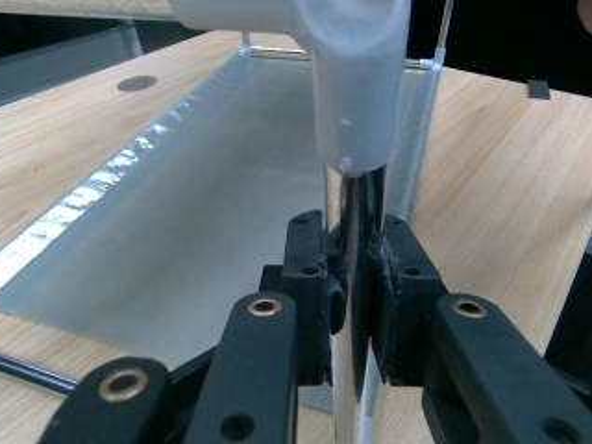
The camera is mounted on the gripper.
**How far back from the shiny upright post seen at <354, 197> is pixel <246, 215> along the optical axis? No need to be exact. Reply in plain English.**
Measured from the camera, pixel <246, 215> sits behind the shiny upright post seen at <354, 197> by 23 cm.

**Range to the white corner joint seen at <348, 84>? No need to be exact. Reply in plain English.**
The distance between the lens and the white corner joint seen at <348, 84> is 6 cm.

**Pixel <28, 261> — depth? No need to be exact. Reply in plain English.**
The camera sees pixel <28, 261> at a depth of 28 cm.

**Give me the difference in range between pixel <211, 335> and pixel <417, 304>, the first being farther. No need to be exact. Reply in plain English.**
The extra depth of pixel <211, 335> over pixel <417, 304> is 15 cm.

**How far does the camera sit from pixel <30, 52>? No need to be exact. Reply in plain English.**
The range from the camera to pixel <30, 52> is 148 cm.

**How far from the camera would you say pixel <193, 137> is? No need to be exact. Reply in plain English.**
Along the camera's viewing axis, pixel <193, 137> is 40 cm out.

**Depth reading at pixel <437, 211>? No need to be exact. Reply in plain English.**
Pixel <437, 211> appears at a camera distance of 29 cm.

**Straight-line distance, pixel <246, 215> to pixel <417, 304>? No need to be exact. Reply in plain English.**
From pixel <246, 215> to pixel <417, 304> it is 24 cm.

